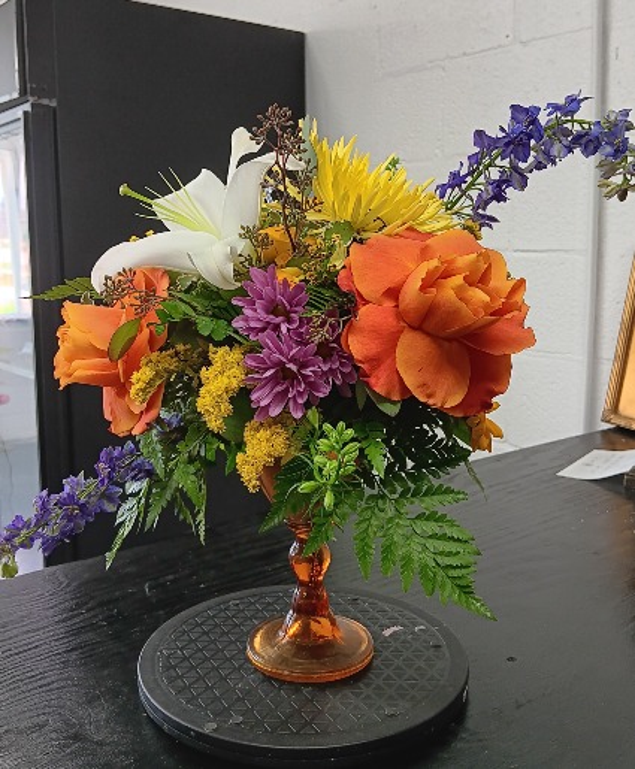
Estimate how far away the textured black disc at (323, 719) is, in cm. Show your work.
Endpoints: (137, 678), (469, 678)
Actual size ≈ 23.0 cm
Size in pixels = 469 − 137 = 332 px
Focal length ≈ 910 px
Distance from the camera = focal length × actual size ÷ size in pixels = 910 × 23.0 ÷ 332 = 63.0 cm
